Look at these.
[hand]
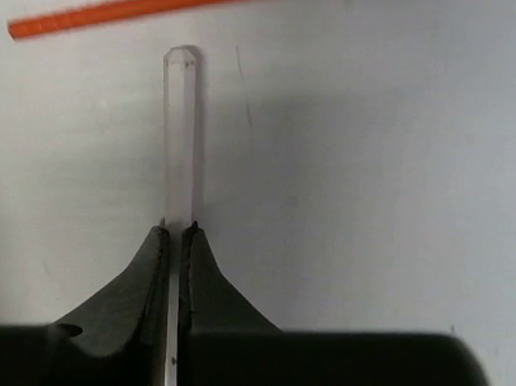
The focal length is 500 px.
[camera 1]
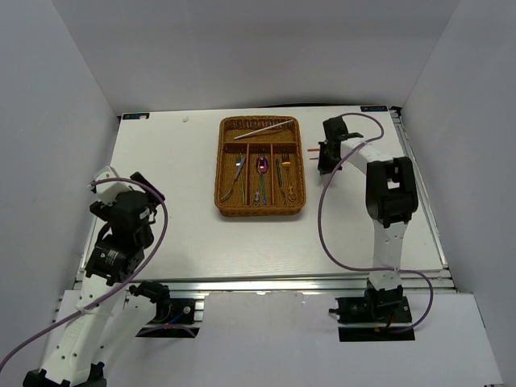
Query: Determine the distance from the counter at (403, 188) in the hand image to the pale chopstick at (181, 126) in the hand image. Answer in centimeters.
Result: 6.4
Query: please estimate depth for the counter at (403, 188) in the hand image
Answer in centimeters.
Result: 14.3
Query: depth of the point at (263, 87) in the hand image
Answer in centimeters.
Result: 13.0
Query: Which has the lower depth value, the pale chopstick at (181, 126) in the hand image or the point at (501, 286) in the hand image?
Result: pale chopstick at (181, 126) in the hand image
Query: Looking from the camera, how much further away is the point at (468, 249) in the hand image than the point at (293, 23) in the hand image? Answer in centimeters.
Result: 2.9
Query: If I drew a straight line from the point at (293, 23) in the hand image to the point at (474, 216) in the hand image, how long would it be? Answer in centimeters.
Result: 7.5
